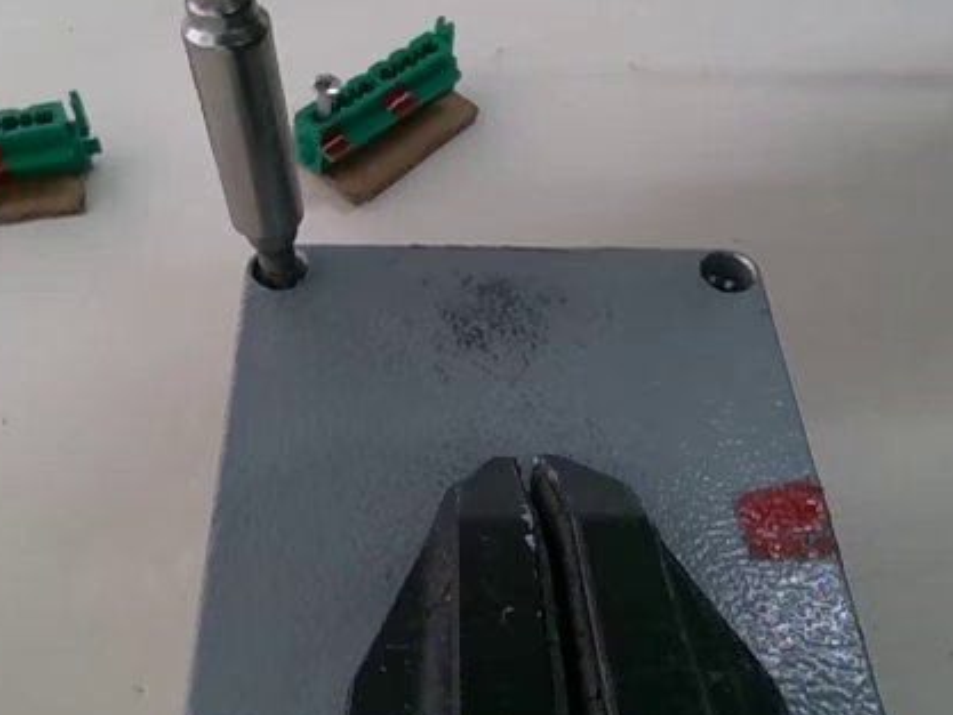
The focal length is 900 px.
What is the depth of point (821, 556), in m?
0.101
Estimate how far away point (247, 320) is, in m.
0.118
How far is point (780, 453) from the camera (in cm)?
10.8
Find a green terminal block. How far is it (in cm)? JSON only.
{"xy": [419, 74], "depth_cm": 20.8}
